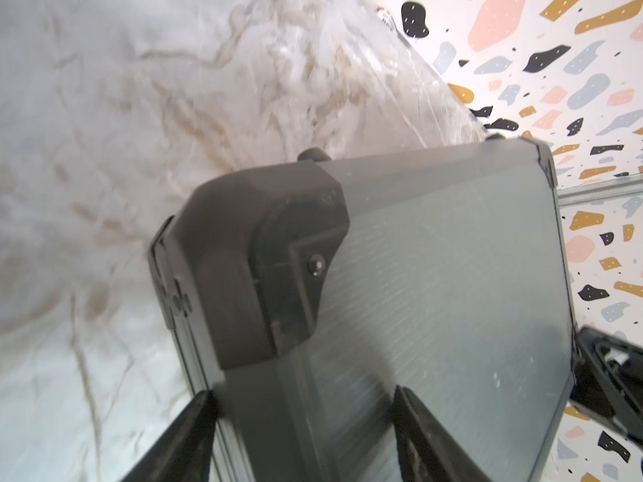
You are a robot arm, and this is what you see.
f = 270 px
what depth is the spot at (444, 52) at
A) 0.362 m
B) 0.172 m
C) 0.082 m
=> A)
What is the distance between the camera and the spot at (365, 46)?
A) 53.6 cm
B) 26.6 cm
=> B)
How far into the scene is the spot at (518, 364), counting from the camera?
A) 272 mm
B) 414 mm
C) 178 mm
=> C)
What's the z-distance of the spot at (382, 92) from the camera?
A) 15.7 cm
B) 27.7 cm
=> B)
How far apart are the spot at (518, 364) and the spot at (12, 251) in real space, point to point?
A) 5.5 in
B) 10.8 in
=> B)
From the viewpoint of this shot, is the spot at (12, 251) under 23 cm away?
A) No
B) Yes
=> B)
